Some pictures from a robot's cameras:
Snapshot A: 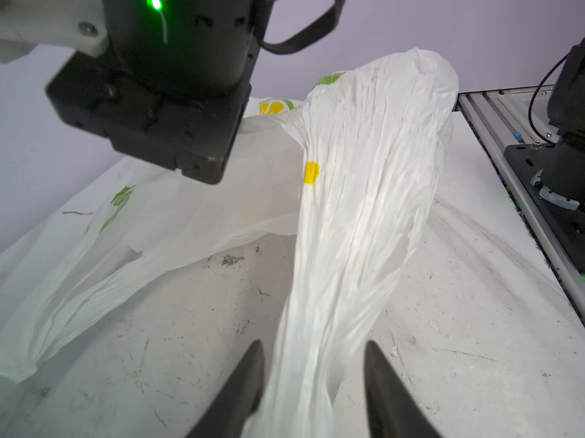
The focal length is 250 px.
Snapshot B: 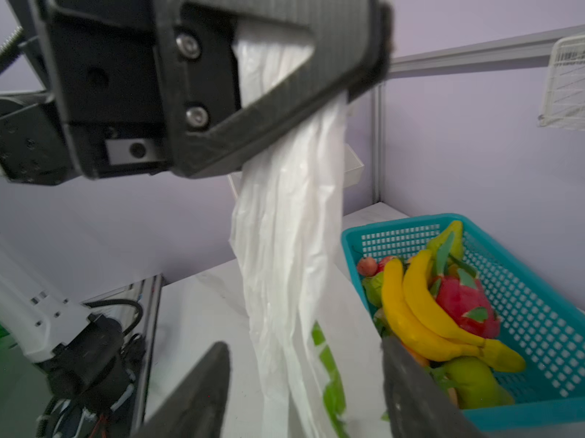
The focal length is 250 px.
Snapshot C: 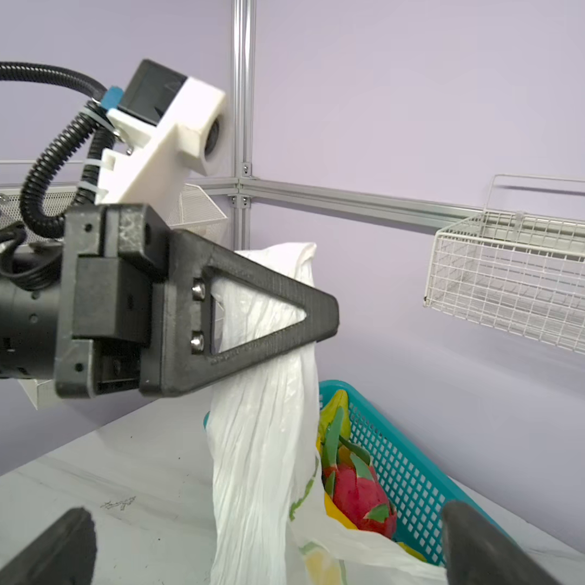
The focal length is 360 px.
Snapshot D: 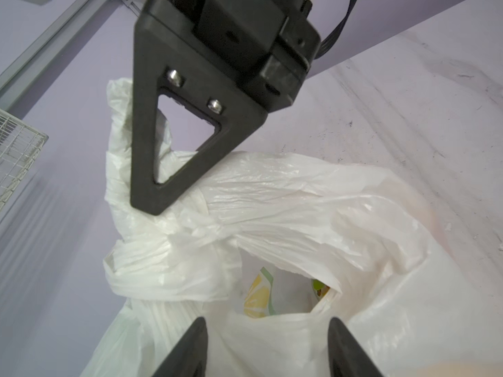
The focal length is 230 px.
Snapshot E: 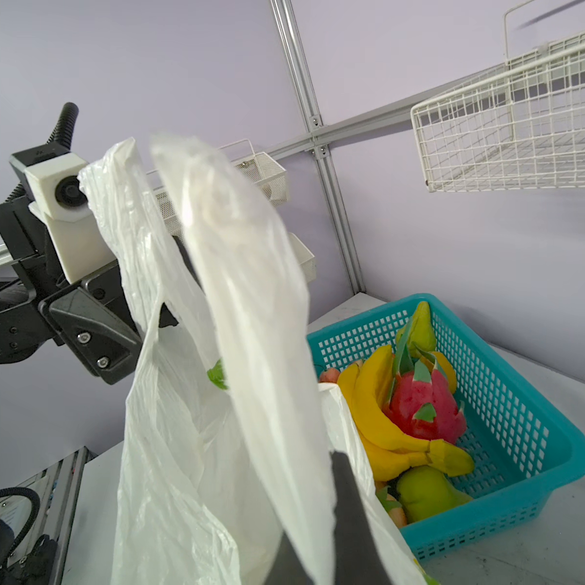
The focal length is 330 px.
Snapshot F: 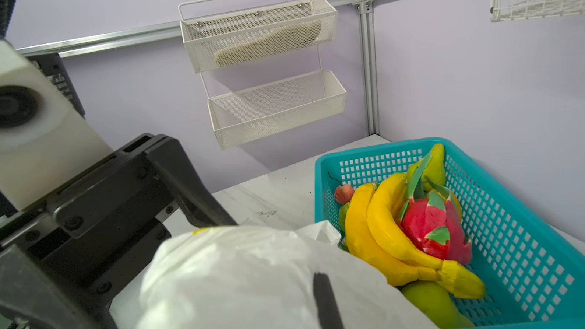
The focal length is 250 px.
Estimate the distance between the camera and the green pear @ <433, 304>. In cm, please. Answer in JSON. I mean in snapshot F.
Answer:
{"answer_cm": 26.0}
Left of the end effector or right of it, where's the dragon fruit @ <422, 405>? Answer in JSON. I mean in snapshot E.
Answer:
{"answer": "right"}
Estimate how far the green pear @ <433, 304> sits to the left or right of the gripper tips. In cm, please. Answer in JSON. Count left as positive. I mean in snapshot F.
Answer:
{"left_cm": -13.4}
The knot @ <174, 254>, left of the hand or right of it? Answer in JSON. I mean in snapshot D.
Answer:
{"answer": "left"}
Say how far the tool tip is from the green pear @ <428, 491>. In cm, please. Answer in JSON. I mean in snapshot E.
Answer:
{"answer_cm": 29.3}
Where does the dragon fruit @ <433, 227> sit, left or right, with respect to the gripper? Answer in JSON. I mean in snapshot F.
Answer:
{"answer": "right"}
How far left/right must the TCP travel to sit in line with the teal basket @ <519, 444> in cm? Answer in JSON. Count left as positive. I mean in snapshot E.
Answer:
{"left_cm": -22.2}
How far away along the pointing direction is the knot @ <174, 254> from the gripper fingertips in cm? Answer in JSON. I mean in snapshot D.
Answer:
{"answer_cm": 4.0}
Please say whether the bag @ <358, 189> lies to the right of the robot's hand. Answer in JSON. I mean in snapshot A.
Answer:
{"answer": true}
